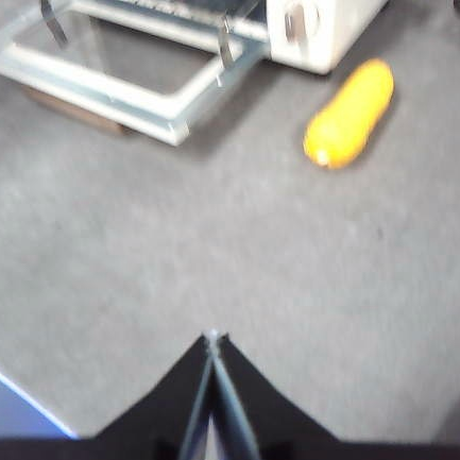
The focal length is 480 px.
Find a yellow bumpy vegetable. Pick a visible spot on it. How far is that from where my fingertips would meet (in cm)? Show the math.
Where the fingertips would meet: at (216, 345), depth: about 13.4 cm
Yellow bumpy vegetable: at (337, 135), depth: about 39.6 cm
Ahead = object depth - fingertip depth = 39.6 - 13.4 = 26.2 cm
Right of the fingertips: about 9.9 cm
Down from the fingertips: about -12.3 cm
Straight-line distance = sqrt(ahead^2 + right^2 + down^2) = sqrt(26.2^2 + 9.9^2 + (-12.3)^2) = 30.6 cm
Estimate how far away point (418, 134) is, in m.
0.436
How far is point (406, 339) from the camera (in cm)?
33.4
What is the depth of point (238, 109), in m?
0.482
